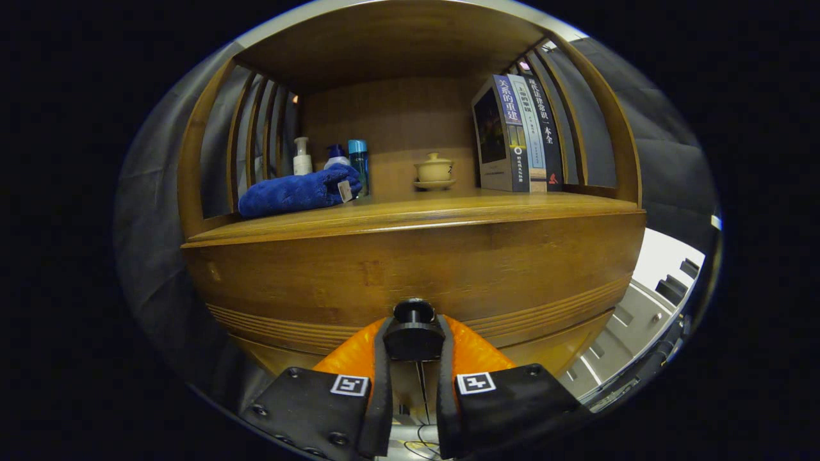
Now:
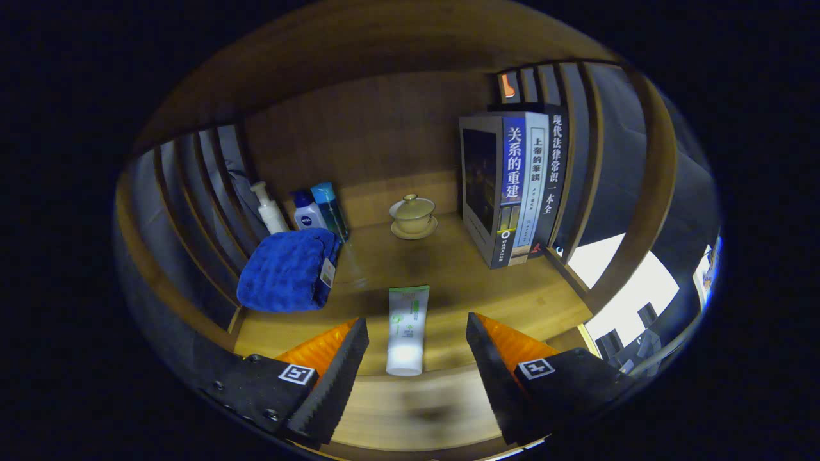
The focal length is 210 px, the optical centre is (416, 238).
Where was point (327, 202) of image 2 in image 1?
[358, 152]
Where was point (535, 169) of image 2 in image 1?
[525, 104]
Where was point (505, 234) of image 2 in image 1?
[517, 150]
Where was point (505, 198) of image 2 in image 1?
[508, 118]
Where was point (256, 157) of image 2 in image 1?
[306, 125]
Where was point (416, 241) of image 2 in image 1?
[435, 191]
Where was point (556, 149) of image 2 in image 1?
[538, 98]
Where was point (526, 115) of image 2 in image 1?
[508, 75]
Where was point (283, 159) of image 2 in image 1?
[328, 127]
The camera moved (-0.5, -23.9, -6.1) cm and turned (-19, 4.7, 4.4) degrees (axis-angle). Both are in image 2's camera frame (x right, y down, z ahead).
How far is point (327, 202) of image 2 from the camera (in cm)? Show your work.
Same point in image 1: (358, 152)
Lens distortion: too large to triangulate
Depth by eye ≈ 36.6 cm
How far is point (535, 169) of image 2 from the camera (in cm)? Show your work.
Same point in image 1: (525, 104)
Lens distortion: too large to triangulate
Depth by eye ≈ 21.8 cm
